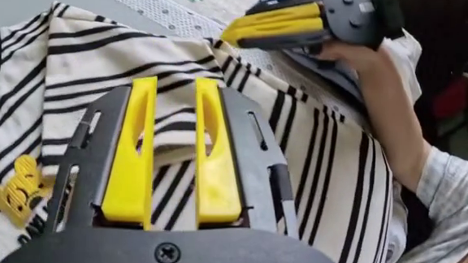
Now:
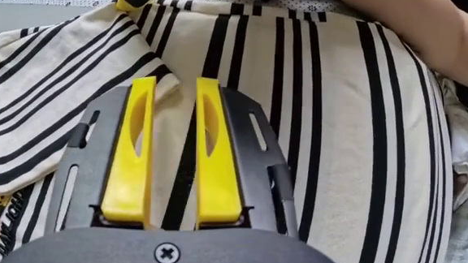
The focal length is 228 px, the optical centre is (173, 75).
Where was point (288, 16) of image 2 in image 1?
[322, 110]
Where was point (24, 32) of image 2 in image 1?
[100, 18]
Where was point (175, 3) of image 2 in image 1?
[249, 66]
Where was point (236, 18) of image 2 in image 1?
[290, 98]
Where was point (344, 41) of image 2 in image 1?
[350, 141]
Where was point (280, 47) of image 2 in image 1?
[314, 133]
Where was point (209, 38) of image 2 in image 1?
[270, 110]
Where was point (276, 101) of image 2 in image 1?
[305, 172]
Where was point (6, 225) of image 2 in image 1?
[42, 218]
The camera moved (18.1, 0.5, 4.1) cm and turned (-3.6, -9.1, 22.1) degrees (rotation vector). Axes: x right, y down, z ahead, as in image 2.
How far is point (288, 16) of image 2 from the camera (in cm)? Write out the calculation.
Match in image 1: (322, 110)
Lens distortion: too large to triangulate
Depth by eye ≈ 28.7 cm
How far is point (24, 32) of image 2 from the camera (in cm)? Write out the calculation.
Match in image 1: (100, 18)
Lens distortion: too large to triangulate
Depth by eye ≈ 38.9 cm
